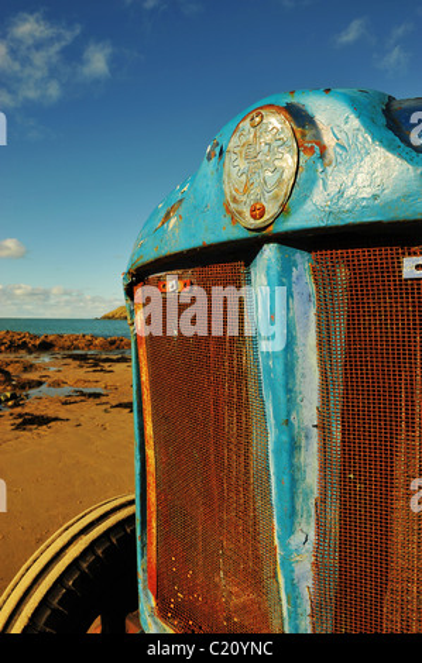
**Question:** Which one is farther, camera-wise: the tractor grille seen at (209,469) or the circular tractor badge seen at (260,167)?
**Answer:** Given the tractor grille seen at (209,469) and the circular tractor badge seen at (260,167), the farther one from the lens is the tractor grille.

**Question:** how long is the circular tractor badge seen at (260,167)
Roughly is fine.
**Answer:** In real life, the circular tractor badge seen at (260,167) is about 104 mm long.

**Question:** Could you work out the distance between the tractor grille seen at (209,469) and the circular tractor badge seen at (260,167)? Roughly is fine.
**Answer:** The circular tractor badge seen at (260,167) lies at a distance from the tractor grille seen at (209,469) of about 314 mm.

